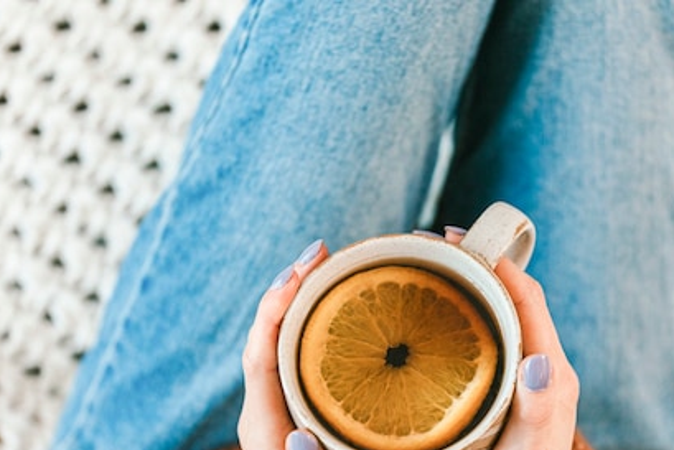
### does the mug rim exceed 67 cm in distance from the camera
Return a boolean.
False

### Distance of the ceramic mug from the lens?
Around 46.8 cm

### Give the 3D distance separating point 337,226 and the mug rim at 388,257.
Around 18.5 cm

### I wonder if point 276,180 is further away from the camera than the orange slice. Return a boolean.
True

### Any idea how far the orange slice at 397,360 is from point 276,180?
Around 20.8 cm

